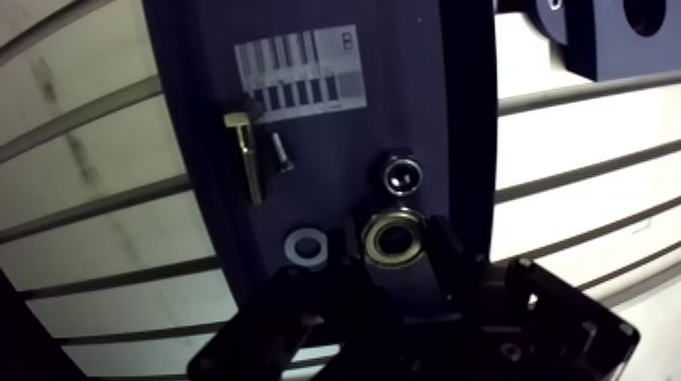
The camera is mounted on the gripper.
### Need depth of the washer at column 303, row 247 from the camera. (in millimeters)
roughly 195 millimeters

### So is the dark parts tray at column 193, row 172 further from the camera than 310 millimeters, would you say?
no

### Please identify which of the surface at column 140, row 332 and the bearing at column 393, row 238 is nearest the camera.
the bearing at column 393, row 238

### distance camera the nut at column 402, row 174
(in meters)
roughly 0.170 meters

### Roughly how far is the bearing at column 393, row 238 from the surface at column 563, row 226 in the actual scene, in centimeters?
roughly 11.8 centimeters

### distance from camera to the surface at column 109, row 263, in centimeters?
roughly 20.5 centimeters

